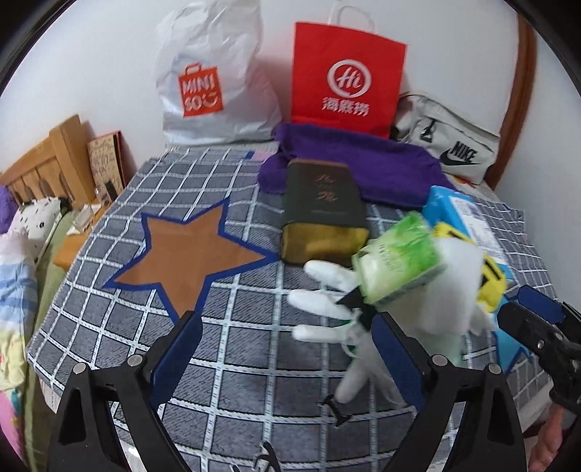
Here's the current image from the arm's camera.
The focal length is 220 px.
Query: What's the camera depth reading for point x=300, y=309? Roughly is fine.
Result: 8 inches
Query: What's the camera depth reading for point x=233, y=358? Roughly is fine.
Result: 7 inches
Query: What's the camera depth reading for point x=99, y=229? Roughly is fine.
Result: 9 inches
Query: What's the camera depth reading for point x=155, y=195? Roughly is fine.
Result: 12 inches
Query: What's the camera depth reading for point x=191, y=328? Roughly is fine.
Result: 4 inches
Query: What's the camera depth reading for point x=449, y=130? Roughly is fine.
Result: 14 inches
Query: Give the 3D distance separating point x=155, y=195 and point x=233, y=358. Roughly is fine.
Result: 11 inches
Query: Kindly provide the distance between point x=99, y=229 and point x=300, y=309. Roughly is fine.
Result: 11 inches
